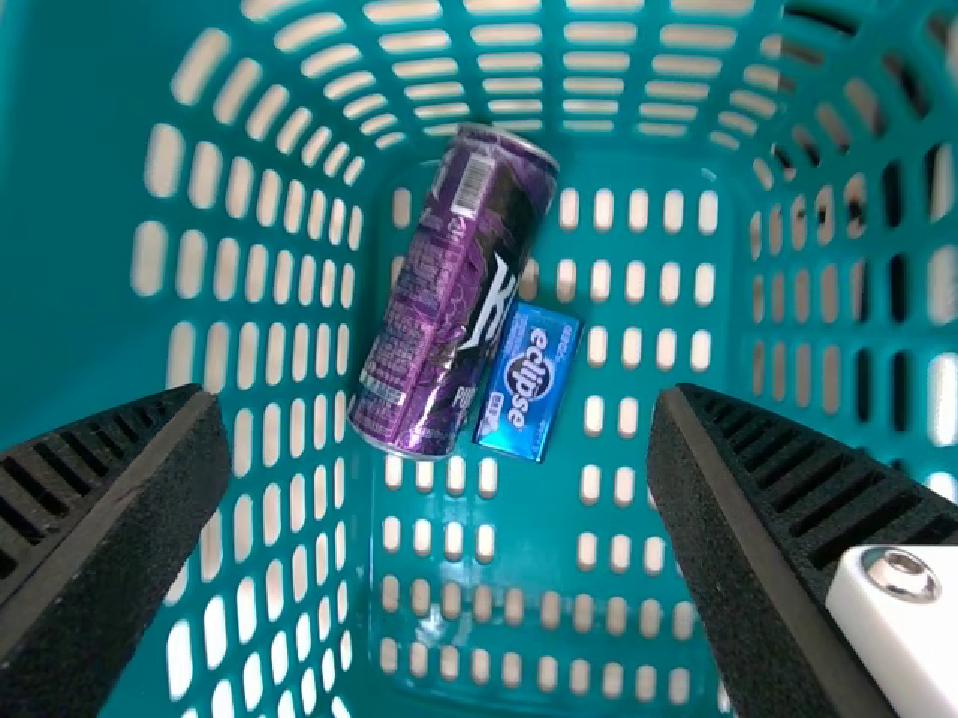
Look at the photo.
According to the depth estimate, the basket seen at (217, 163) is 20cm from the camera.
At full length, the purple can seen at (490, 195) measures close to 15cm.
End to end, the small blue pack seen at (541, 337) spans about 7cm.
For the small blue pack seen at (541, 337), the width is 4cm.
